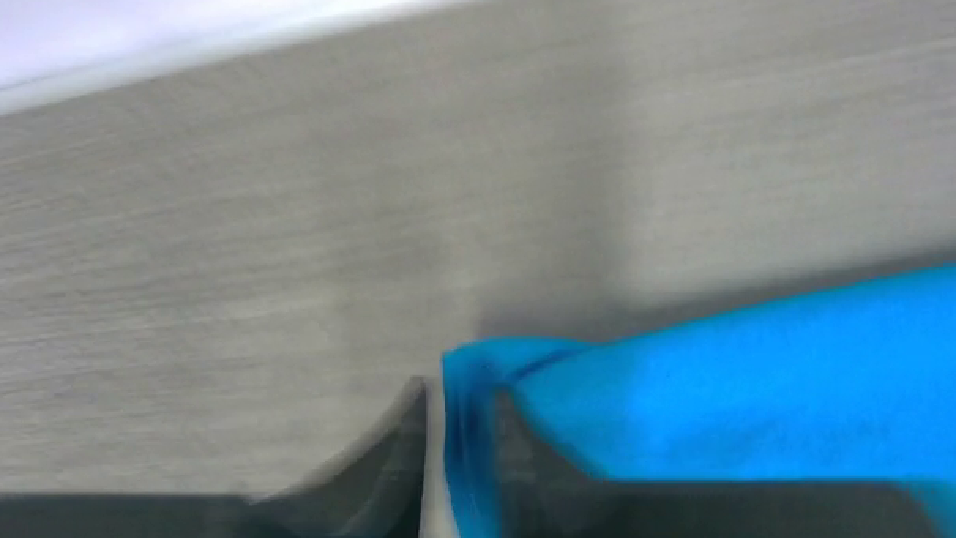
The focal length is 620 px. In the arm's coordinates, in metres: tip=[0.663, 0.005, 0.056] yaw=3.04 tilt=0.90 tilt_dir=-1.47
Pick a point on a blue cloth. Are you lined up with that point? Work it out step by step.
Blue cloth: at (846, 384)
Going straight down, the gripper lands at: (481, 387)
Error right in the picture: about 0.090 m
Error up in the picture: about 0.003 m
Picture right, in the arm's axes = (cos(yaw), sin(yaw)) = (cos(3.04), sin(3.04)) = (-0.995, 0.101)
Picture up, in the arm's axes = (-sin(yaw), cos(yaw)) = (-0.101, -0.995)
Move = error right * picture right + error up * picture up = 0.090 * (-0.995, 0.101) + 0.003 * (-0.101, -0.995) = (-0.090, 0.006) m
Goal = tip + move = (0.663, 0.005) + (-0.090, 0.006) = (0.573, 0.011) m
Length of the move = sqrt((-0.090)^2 + 0.006^2) = 0.090 m
Lined up (within 0.02 m)? 0.090 >= 0.02, so no
